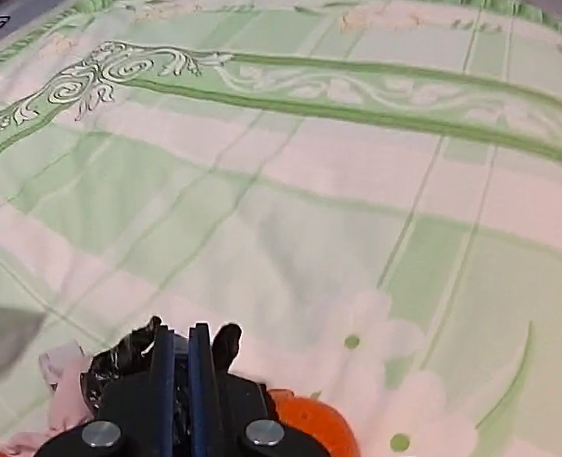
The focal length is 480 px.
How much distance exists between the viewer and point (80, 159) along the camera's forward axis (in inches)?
16.95

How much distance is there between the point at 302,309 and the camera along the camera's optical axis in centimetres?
27.7

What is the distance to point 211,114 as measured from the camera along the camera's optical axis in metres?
0.45

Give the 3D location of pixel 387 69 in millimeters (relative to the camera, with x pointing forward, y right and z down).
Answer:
(451, 110, -155)

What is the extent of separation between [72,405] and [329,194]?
0.22 metres

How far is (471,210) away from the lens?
299 millimetres

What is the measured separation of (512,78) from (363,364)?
1.061 ft

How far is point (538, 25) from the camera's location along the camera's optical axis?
506mm

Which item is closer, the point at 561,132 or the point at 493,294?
the point at 493,294

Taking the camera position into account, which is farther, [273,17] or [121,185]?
[273,17]

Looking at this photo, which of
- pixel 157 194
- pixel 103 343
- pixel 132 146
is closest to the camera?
pixel 103 343

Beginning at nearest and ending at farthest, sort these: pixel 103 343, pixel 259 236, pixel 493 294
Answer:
pixel 493 294 < pixel 103 343 < pixel 259 236

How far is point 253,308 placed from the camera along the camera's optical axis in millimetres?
284

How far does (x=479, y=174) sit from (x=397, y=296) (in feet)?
0.40

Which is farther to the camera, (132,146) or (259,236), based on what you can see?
(132,146)

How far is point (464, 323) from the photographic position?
242mm

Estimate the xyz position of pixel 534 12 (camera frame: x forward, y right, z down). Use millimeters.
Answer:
(609, 407, -316)

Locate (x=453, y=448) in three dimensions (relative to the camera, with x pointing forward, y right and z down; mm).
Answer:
(193, 83, 98)

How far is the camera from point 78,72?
59.4 centimetres

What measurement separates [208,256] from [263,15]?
1.424 feet

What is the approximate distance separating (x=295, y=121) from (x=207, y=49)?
223 millimetres

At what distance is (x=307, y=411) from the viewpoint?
0.20m

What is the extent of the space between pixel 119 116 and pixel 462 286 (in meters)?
0.38
